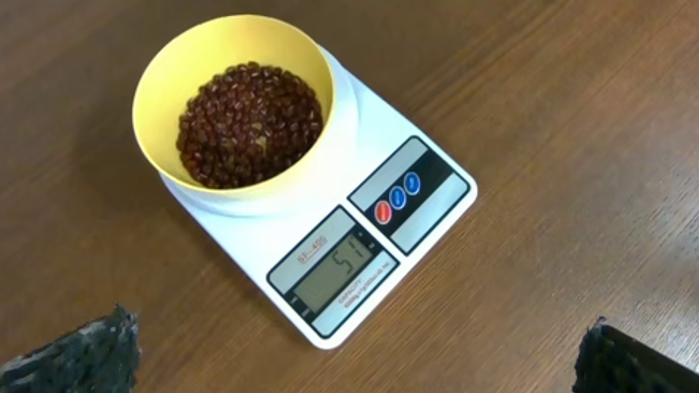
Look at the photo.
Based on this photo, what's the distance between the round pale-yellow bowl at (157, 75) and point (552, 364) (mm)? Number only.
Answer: 306
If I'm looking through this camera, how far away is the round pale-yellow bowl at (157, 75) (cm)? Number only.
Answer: 29.6
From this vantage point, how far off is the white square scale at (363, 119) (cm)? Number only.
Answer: 33.9
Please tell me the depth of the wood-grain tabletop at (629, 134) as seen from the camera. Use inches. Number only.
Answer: 13.9
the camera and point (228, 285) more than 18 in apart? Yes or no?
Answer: no
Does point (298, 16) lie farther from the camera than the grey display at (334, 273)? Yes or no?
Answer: yes
